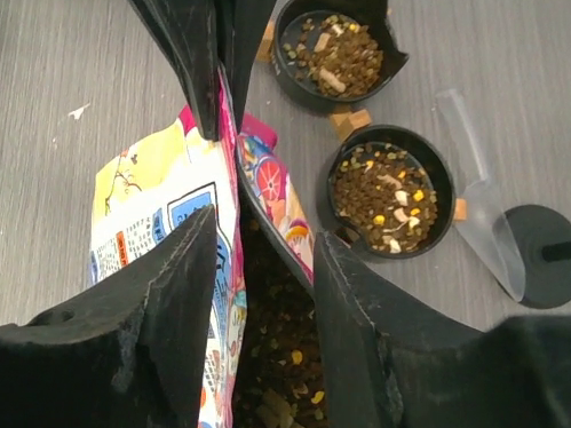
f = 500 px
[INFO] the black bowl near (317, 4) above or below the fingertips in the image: above
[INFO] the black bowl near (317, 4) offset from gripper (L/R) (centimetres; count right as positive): 5.3
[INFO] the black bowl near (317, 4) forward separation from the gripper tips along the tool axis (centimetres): 39.1
